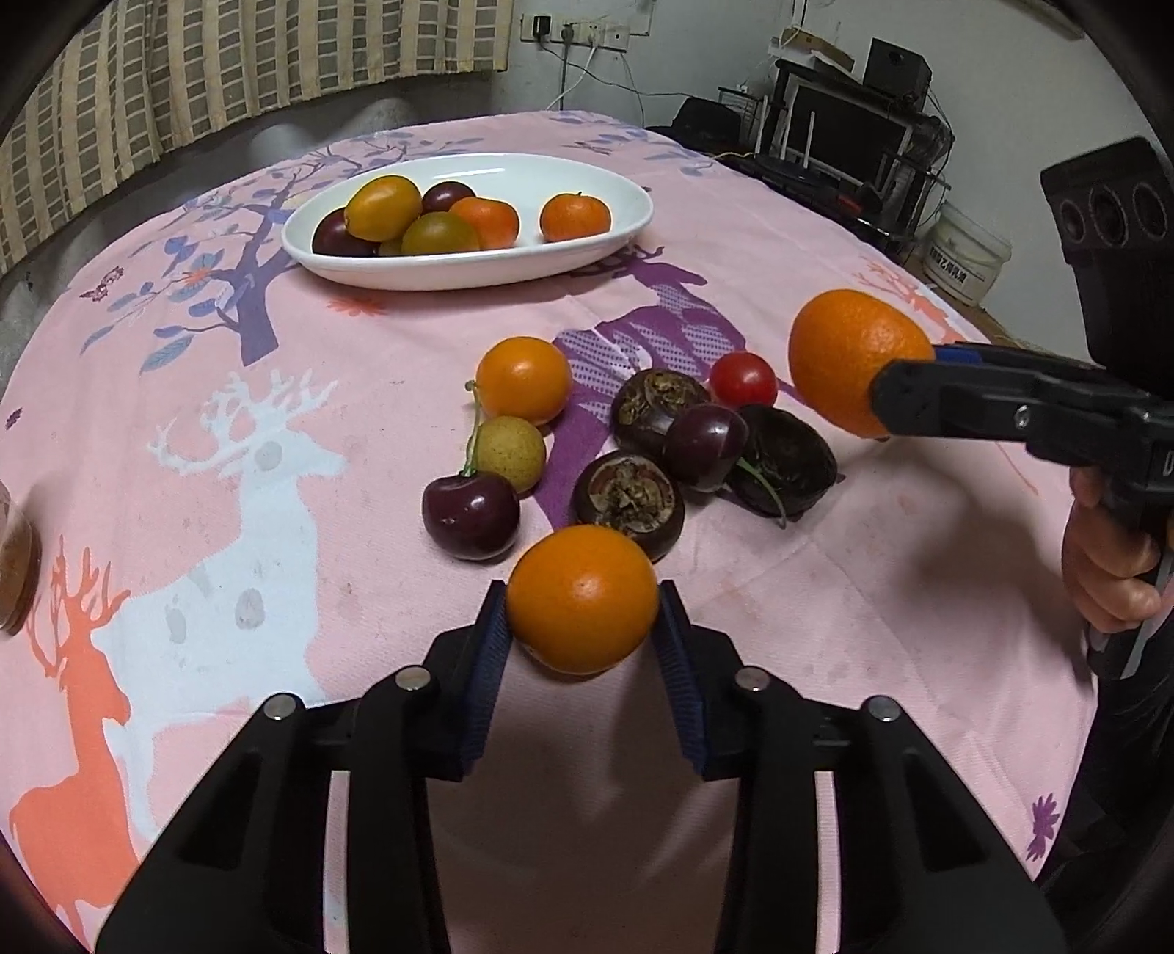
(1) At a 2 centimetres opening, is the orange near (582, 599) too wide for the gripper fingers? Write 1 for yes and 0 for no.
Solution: 1
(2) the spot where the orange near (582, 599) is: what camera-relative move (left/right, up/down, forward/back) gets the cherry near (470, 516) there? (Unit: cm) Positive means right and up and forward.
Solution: 3.2, -1.7, -2.6
